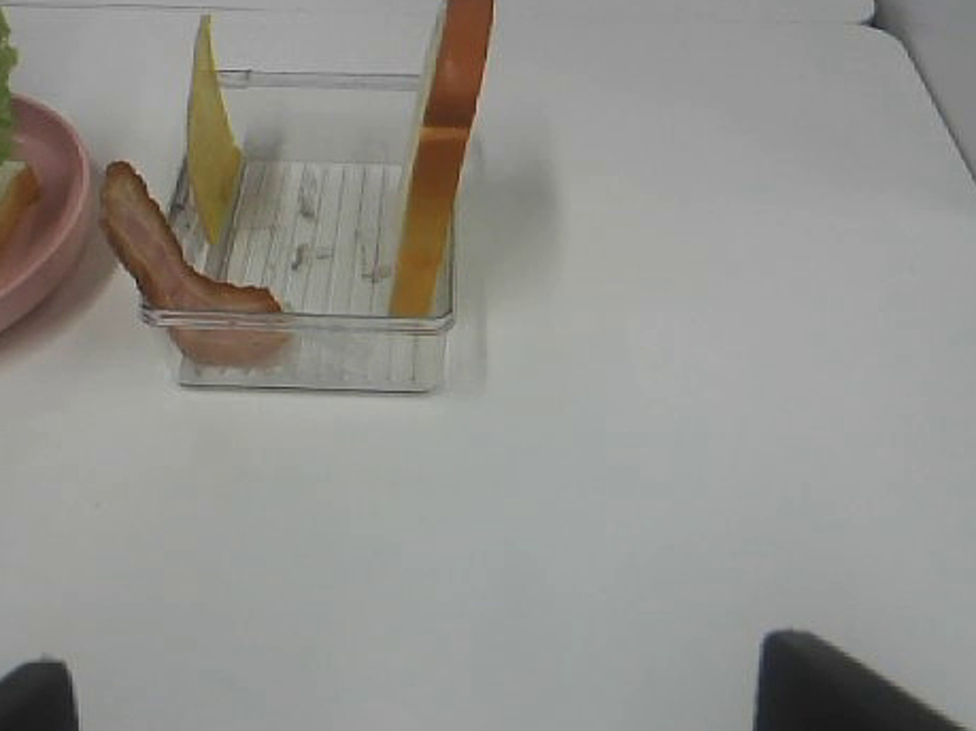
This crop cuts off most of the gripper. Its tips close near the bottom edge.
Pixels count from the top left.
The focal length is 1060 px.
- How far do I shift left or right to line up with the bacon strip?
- 9.9 cm to the left or so.
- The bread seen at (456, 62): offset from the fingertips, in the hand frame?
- About 2.9 cm to the right, 6.3 cm up and 34.9 cm forward.
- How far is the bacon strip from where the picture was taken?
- Its depth is about 43.8 cm.
